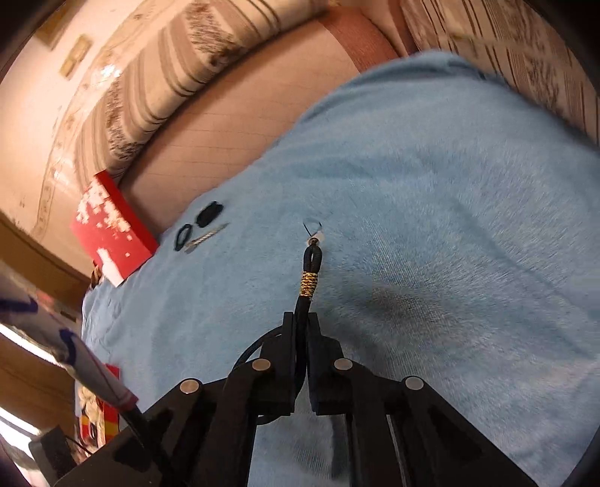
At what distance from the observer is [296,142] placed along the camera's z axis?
0.312 meters

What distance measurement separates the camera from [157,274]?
1.170ft

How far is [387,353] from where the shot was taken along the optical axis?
0.117m

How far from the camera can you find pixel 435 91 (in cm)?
19.5

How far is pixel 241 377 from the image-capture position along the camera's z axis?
6.7cm

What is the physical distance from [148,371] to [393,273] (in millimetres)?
315

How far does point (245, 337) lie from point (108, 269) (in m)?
0.536

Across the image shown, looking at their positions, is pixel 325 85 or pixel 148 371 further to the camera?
pixel 325 85

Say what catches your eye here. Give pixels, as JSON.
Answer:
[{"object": "black cord bracelet", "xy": [308, 279]}]

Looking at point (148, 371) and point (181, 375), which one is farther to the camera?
point (148, 371)

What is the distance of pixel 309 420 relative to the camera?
0.397 feet

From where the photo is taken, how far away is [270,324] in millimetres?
175

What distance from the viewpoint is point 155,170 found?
40.9 centimetres

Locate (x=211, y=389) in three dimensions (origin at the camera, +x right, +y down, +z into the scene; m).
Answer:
(-0.029, 0.044, 0.065)

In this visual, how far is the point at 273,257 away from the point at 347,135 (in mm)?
171

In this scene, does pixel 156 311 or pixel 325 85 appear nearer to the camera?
pixel 156 311

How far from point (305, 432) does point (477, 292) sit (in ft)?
0.444

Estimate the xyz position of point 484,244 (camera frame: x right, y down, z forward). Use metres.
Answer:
(0.117, -0.009, 0.108)
